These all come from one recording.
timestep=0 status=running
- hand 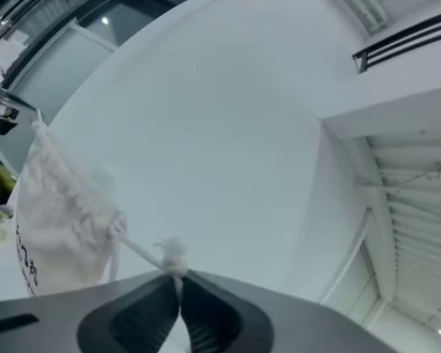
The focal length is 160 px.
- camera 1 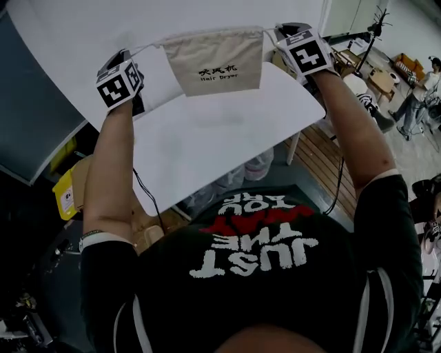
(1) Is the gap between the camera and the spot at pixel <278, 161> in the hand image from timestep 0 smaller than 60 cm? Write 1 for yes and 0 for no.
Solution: 0
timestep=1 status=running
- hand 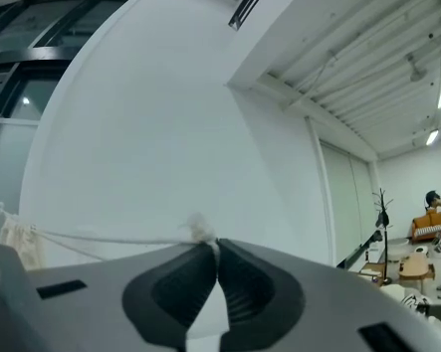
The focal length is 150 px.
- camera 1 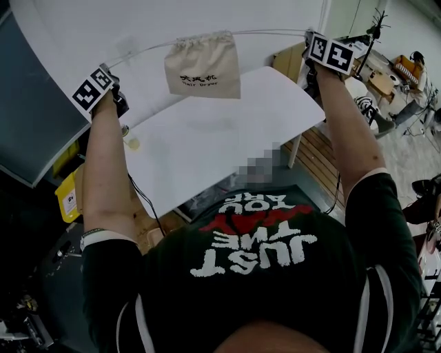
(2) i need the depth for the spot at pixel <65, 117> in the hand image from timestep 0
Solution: Maybe 51.6 cm.
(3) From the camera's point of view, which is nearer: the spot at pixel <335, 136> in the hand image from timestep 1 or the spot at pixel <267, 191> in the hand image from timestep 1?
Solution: The spot at pixel <267, 191> in the hand image from timestep 1 is closer to the camera.
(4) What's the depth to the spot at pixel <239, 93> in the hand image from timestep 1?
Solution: It's about 114.6 cm away.
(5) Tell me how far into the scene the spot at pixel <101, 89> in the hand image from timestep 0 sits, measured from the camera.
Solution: Its depth is about 58.4 cm.
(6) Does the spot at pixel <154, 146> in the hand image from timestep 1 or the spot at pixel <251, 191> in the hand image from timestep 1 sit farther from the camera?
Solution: The spot at pixel <251, 191> in the hand image from timestep 1.
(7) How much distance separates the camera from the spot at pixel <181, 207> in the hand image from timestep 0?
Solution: Estimated at 72.5 cm.
